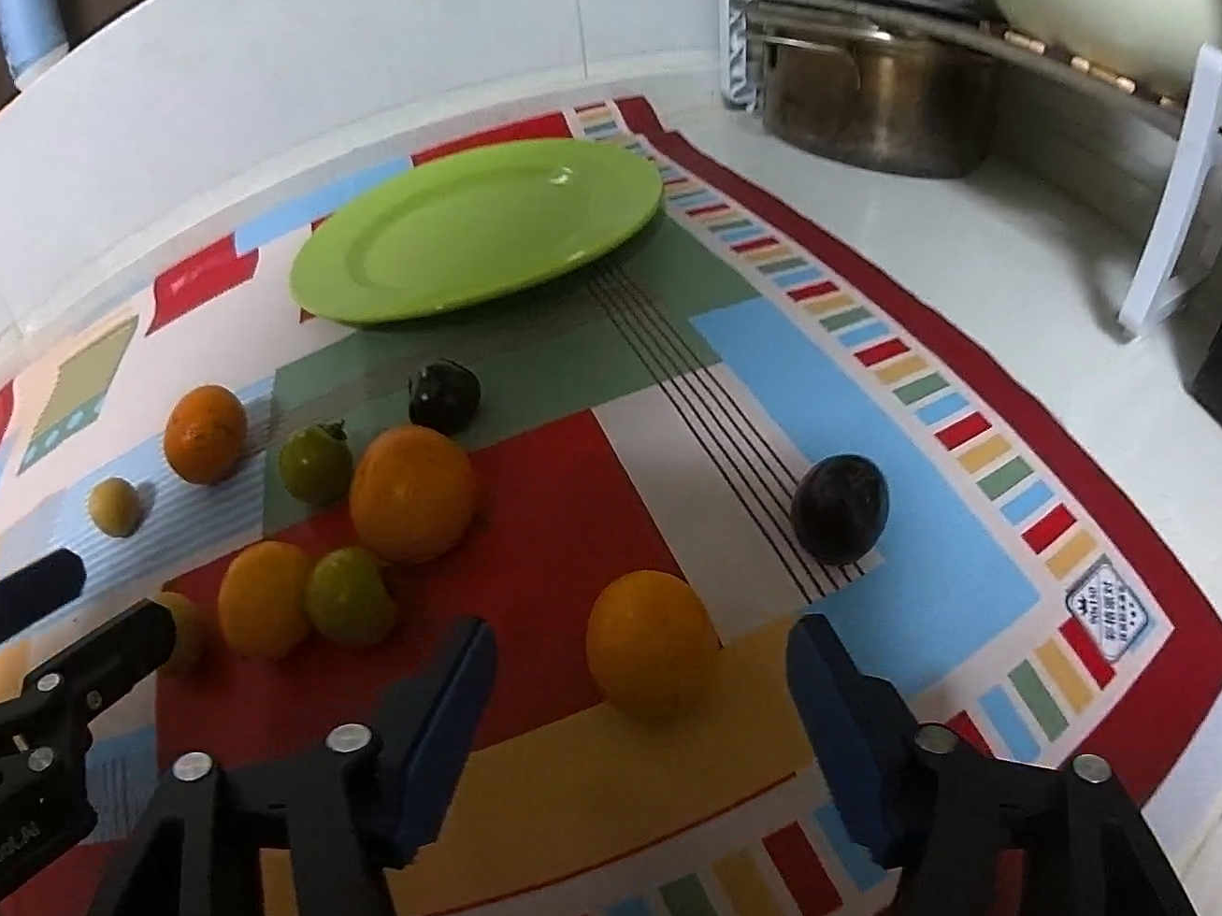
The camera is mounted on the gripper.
the small orange at pixel (651, 643) - width: 1.2 in
the small orange at pixel (651, 643) depth estimate: 4.8 in
the small orange at pixel (651, 643) distance from the dark plum at pixel (840, 508): 2.4 in
camera depth of the dark plum at pixel (840, 508): 5.7 in
